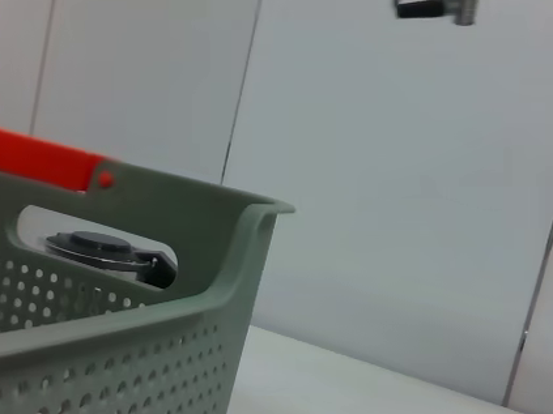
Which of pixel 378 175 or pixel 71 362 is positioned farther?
pixel 378 175

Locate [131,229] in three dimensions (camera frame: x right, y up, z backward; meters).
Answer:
(-0.079, -0.012, -0.428)

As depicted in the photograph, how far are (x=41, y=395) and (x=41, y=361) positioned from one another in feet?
0.042

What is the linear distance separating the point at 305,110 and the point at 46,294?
54.4 centimetres

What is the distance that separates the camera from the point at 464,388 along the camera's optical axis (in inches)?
33.88

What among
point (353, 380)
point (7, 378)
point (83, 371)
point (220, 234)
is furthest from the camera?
point (353, 380)

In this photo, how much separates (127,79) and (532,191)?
424 millimetres

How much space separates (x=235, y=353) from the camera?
1.168 ft

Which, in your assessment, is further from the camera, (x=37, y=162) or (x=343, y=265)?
(x=343, y=265)

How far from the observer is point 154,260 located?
593 mm

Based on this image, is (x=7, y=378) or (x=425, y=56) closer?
(x=7, y=378)

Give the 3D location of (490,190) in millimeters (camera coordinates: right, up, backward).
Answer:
(225, 17, -853)

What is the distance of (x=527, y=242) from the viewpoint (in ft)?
2.748

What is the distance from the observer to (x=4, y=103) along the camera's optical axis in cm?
59.5

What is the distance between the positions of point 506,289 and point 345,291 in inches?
6.91

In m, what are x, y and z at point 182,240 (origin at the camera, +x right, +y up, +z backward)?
(-0.049, -0.018, -0.414)

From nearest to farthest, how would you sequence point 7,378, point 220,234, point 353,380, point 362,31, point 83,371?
point 7,378 → point 83,371 → point 220,234 → point 353,380 → point 362,31

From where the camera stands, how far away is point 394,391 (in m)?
0.801

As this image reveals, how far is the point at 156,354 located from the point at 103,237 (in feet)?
1.144

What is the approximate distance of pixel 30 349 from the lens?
0.656 feet

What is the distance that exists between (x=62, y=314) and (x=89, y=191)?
0.234 ft

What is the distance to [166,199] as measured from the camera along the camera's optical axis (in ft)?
1.376

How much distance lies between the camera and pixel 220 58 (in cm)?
89.5
